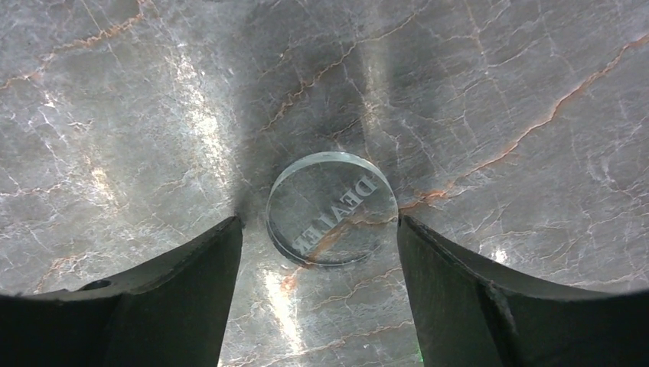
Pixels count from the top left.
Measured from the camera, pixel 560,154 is 0.14 meters away.
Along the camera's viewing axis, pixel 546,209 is 0.15 meters out.
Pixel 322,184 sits 0.14 meters from the camera.
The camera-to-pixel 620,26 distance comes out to 0.12 meters.
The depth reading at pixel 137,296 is 0.07 meters.
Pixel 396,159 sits 0.14 meters from the camera.
